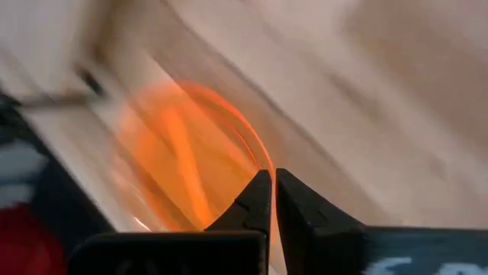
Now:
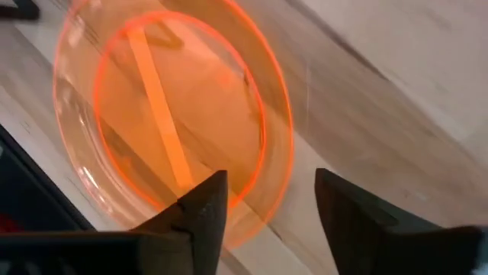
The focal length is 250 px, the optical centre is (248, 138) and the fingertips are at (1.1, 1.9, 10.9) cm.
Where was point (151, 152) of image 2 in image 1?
[180, 197]
